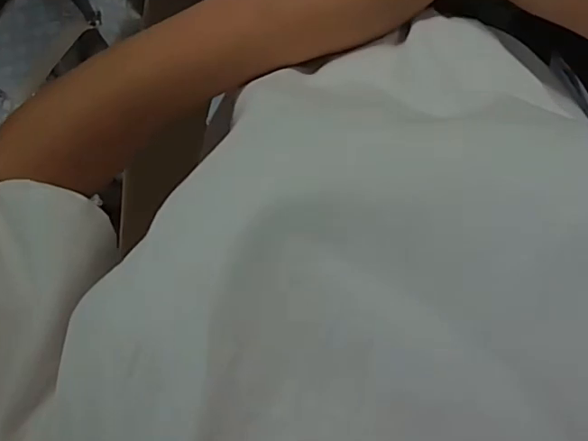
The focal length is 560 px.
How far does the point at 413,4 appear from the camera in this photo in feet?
0.83

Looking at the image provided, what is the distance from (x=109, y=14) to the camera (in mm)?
927

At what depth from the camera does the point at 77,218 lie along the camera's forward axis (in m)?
0.24

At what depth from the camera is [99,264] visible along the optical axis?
22.8 centimetres

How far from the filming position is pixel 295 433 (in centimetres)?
15.0
